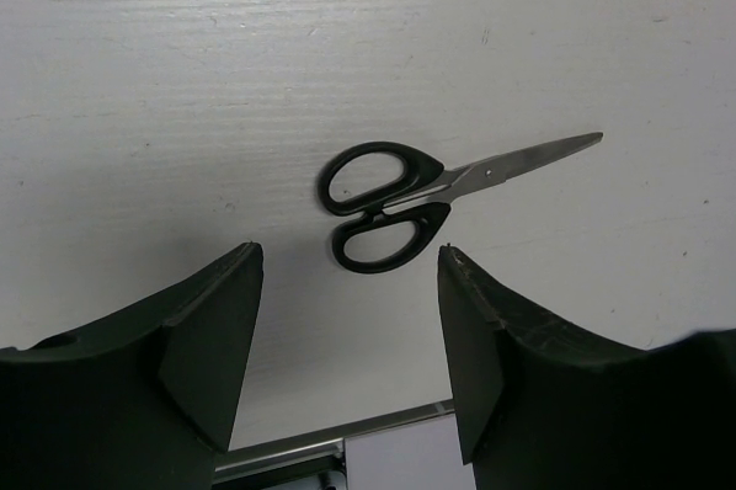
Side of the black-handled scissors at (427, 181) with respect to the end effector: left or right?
right
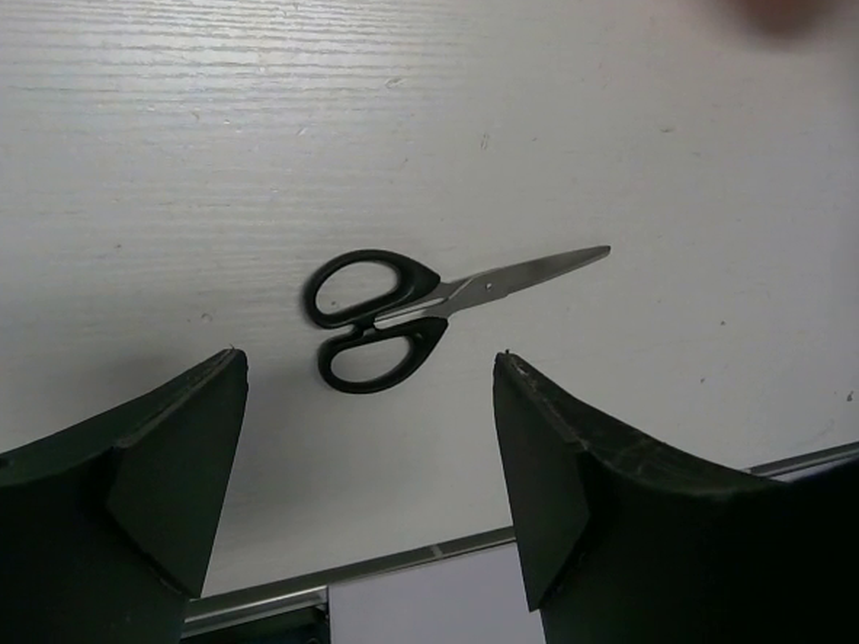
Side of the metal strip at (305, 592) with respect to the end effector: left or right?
left
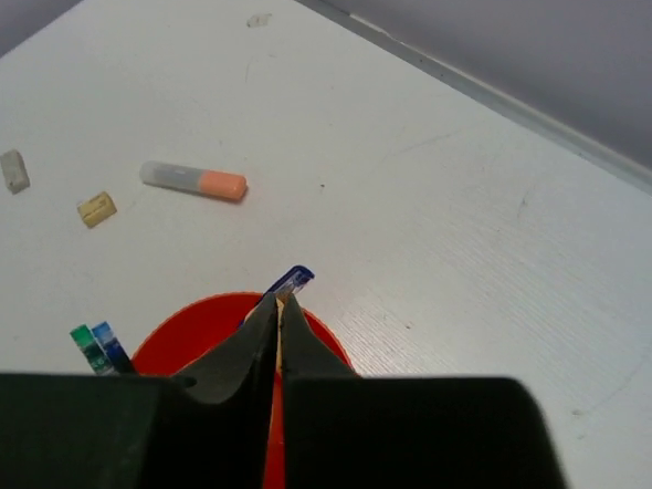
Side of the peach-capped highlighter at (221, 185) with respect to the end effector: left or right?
left
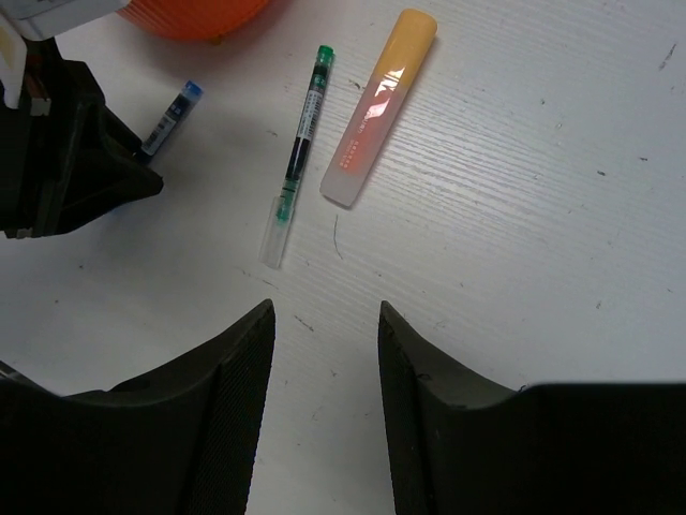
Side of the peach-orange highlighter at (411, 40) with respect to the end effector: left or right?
right
